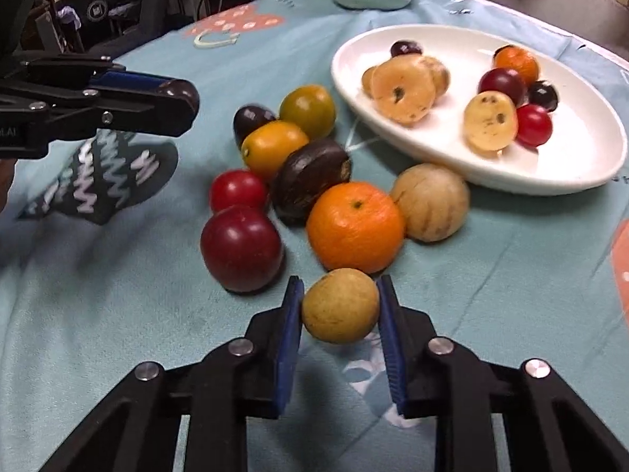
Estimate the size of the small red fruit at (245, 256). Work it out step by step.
Actual span ≈ 3.8 cm
Endpoints: (224, 209), (260, 289)
Span in pixels = √((260 - 224)² + (289 - 209)²) = 88 px
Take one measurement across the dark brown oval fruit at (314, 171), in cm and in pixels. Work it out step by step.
Actual span ≈ 4.6 cm
Endpoints: (274, 209), (341, 147)
Span in pixels = √((341 - 274)² + (209 - 147)²) = 91 px
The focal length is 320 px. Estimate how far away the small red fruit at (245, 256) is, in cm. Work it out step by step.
Depth = focal length × actual span / span in pixels = 320 × 3.8 / 88 = 13.8 cm
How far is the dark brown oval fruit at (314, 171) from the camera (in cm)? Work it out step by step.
Depth = focal length × actual span / span in pixels = 320 × 4.6 / 91 = 16.2 cm
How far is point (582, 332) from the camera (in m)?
0.12
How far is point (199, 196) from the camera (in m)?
0.19
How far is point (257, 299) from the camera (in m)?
0.14
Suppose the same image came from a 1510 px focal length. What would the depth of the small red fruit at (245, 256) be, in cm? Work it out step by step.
Depth = focal length × actual span / span in pixels = 1510 × 3.8 / 88 = 65.2 cm
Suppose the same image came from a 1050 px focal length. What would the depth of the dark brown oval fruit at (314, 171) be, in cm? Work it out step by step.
Depth = focal length × actual span / span in pixels = 1050 × 4.6 / 91 = 53.1 cm
